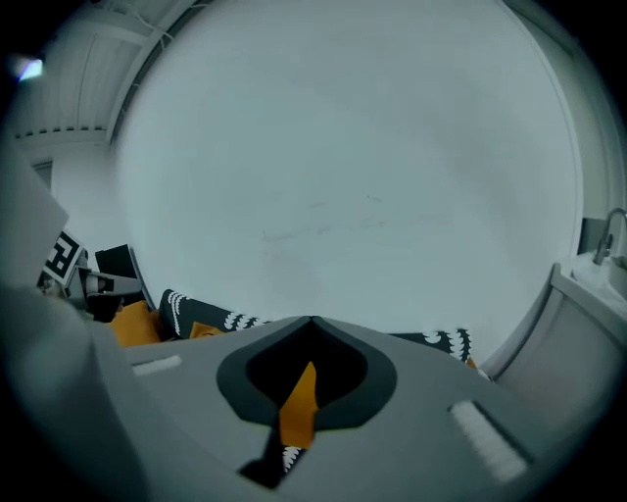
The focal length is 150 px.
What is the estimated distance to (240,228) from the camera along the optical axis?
408mm

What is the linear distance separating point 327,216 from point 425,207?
8.27 inches

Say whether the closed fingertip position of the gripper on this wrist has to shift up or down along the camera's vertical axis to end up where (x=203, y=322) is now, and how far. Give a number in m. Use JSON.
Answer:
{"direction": "down", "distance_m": 0.285}

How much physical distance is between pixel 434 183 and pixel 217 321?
2.684 ft

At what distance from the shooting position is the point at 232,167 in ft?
1.182

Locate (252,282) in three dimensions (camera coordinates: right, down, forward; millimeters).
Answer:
(-197, 121, 451)

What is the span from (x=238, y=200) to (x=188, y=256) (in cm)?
41.7

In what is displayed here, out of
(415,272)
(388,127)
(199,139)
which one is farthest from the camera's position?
(199,139)

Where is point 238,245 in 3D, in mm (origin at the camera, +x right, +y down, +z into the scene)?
(-230, 1, 428)

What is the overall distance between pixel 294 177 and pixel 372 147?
181 millimetres

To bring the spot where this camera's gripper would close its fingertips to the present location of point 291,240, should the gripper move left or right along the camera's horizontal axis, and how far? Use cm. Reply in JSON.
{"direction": "left", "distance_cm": 4.8}

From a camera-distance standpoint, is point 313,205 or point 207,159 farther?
point 207,159

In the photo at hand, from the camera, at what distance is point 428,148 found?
22.4 centimetres

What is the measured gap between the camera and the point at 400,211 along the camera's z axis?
0.908ft

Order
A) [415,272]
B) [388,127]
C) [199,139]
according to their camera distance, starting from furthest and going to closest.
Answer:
[199,139] > [415,272] > [388,127]

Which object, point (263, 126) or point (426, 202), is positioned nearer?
point (426, 202)

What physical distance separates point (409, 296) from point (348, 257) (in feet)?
0.601

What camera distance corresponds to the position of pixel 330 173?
0.976ft

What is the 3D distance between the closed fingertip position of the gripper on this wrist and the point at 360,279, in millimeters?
264

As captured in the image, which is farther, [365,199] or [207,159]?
[207,159]

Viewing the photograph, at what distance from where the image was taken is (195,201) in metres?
0.443

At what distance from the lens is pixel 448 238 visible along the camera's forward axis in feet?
0.843

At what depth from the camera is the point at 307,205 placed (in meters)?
0.332

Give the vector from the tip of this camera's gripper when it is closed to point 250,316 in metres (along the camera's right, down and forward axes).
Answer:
(-0.227, 0.209, 0.389)

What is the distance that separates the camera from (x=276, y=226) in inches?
14.58

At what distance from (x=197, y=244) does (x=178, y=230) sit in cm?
15.8

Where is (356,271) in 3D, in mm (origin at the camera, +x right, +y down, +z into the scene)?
(100, 61, 339)
